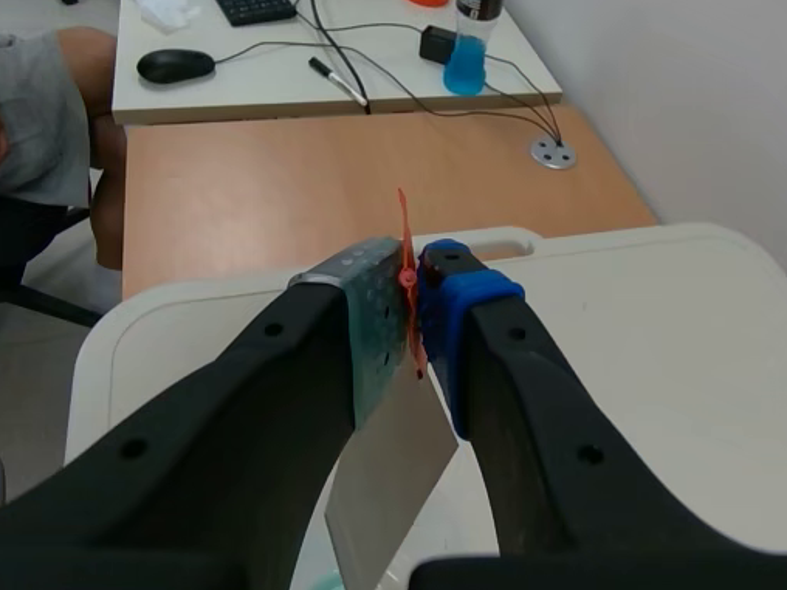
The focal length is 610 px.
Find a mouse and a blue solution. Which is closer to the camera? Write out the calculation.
Mouse: pixel (169, 65), depth ≈ 87.0 cm
Blue solution: pixel (465, 75), depth ≈ 98.0 cm
Depths: 87.0 < 98.0
Closer: mouse
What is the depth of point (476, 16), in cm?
89.6
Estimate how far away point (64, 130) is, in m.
0.94
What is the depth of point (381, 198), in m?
0.81
